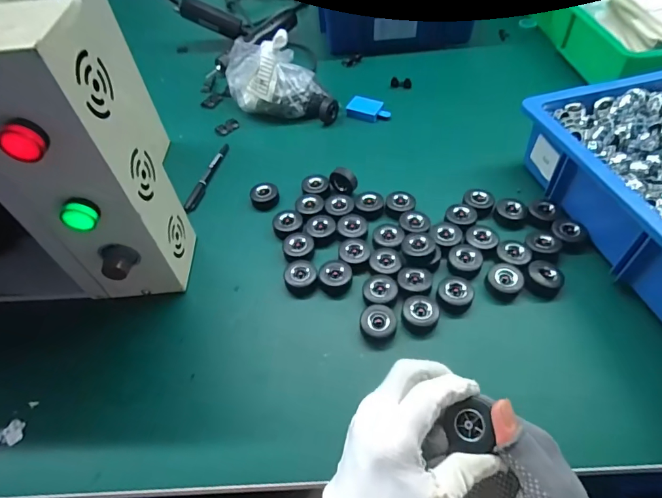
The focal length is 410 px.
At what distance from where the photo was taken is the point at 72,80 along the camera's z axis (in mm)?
287

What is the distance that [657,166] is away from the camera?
0.455 m

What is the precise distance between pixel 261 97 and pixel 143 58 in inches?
11.99

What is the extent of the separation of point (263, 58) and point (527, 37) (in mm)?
516

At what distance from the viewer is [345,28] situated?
0.735m

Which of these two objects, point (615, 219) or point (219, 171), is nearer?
point (615, 219)

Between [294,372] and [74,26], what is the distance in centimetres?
34.0

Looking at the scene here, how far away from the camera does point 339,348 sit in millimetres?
418

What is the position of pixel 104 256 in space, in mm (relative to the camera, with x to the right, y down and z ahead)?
(-222, 7, 399)

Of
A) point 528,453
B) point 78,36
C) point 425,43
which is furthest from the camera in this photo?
point 425,43

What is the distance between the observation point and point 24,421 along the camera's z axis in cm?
38.2

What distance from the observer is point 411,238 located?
0.463m

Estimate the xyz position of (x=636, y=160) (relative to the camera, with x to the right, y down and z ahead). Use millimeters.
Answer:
(346, -100, 462)

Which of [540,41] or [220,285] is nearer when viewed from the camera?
[220,285]

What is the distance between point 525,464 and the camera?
10.42 inches

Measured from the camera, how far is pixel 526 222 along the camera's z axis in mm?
498

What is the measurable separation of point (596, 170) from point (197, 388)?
0.459 meters

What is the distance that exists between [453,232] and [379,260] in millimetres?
95

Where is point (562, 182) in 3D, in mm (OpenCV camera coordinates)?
(277, -79, 488)

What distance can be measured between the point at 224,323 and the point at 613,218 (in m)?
0.417

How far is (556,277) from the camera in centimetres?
43.4

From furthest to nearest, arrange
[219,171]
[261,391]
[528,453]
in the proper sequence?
[219,171] > [261,391] > [528,453]

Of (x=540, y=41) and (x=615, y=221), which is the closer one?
(x=615, y=221)
